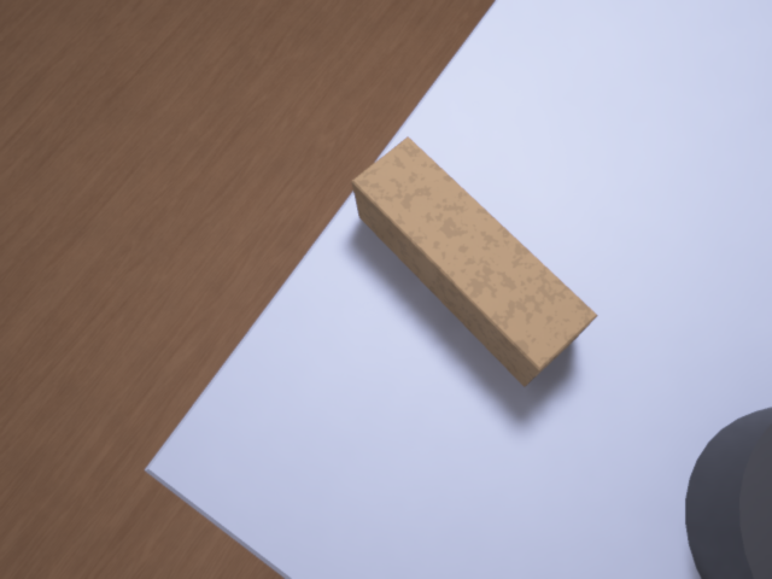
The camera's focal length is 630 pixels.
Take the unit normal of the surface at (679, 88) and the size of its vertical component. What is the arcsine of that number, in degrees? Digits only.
90

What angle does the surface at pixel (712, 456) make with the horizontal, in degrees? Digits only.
90

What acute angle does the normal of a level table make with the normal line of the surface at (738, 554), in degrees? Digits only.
90

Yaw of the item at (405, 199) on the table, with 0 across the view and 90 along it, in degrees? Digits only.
49

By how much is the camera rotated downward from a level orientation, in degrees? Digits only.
71

